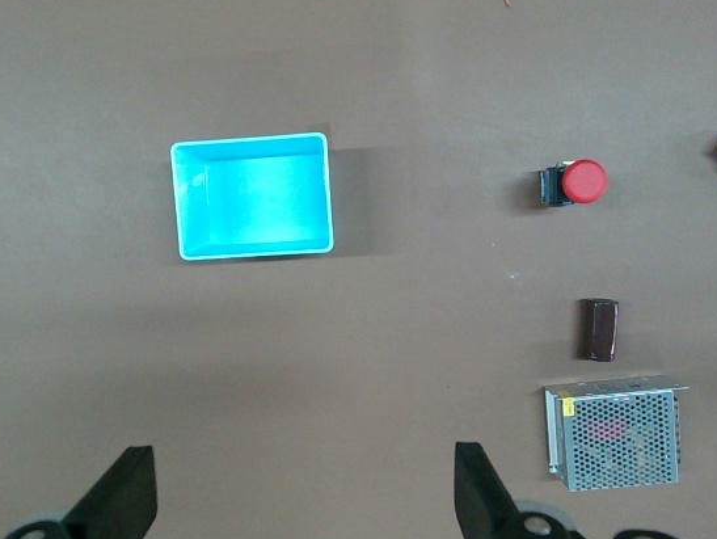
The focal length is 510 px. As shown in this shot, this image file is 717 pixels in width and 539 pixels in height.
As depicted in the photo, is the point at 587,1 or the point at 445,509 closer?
the point at 587,1

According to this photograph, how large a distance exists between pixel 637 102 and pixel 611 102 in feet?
0.086

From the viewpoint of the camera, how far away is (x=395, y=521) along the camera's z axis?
570 millimetres

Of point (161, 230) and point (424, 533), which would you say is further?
point (424, 533)

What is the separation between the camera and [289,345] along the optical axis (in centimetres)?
54.9

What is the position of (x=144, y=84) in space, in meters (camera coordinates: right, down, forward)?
(-0.224, -0.194, 0.520)

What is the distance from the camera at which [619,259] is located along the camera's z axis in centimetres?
53.8

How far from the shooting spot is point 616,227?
53.5cm

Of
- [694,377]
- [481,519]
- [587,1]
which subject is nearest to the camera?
[481,519]

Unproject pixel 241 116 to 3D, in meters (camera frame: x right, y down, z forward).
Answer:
(-0.122, -0.160, 0.523)

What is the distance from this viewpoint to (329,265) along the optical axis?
539mm

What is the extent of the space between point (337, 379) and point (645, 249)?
0.351 meters

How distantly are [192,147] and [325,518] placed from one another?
16.69 inches

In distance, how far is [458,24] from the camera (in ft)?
1.682

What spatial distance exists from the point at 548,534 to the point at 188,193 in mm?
451

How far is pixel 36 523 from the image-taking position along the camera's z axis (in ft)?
0.346

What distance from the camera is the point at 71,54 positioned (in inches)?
20.33

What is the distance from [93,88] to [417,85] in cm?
34.0

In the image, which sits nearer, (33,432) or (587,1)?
(587,1)

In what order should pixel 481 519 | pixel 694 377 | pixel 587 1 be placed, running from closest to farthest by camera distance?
pixel 481 519 → pixel 587 1 → pixel 694 377

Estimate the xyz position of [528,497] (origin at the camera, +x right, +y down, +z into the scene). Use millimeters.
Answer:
(187, 251, 567)

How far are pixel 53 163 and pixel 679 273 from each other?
67.4 cm

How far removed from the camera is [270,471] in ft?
1.852
